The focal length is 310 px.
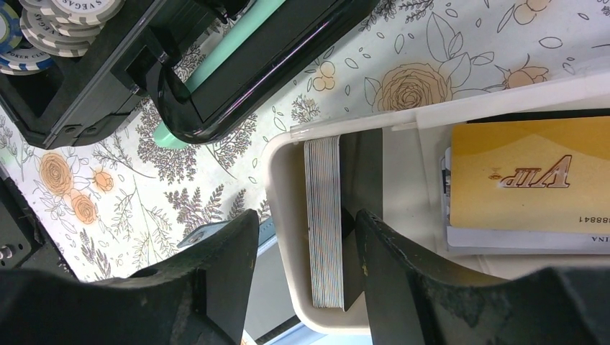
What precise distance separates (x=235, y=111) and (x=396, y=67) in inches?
3.62

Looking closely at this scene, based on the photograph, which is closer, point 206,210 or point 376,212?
point 376,212

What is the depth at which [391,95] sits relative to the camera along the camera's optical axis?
0.176m

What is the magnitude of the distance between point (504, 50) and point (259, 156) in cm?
15.1

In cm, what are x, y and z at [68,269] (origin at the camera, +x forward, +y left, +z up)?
(29.7, 23.1, -9.1)

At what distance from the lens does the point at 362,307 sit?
0.500 ft

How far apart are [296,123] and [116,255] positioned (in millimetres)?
207

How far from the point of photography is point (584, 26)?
0.144 meters

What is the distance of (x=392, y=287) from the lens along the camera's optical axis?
0.261 feet

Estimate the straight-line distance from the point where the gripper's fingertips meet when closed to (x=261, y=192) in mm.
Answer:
72

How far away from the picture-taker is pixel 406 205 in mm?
184

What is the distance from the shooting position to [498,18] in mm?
153

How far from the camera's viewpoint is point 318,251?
14.7 centimetres

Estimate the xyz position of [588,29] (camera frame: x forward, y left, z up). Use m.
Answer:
(0.143, -0.130, 0.068)

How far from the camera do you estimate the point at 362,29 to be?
173 mm

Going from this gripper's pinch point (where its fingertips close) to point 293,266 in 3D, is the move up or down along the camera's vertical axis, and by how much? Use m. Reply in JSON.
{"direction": "down", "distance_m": 0.024}

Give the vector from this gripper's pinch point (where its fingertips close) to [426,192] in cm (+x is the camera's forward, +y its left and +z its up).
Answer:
(2.9, -6.9, 0.9)

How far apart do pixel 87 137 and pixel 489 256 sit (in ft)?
0.874

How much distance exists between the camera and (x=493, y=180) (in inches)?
5.99

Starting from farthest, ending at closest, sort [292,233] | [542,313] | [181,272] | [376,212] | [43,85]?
[43,85] → [376,212] → [292,233] → [181,272] → [542,313]

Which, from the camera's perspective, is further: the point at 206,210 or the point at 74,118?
the point at 206,210

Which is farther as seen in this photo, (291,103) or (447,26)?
(291,103)

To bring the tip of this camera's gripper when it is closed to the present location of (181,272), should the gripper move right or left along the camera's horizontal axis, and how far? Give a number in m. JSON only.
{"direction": "left", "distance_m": 0.029}

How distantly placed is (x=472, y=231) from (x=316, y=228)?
84 mm

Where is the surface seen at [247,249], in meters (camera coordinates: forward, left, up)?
(0.116, 0.023, -0.028)

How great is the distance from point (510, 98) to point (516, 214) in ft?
0.242

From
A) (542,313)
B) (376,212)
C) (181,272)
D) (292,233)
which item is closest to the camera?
(542,313)
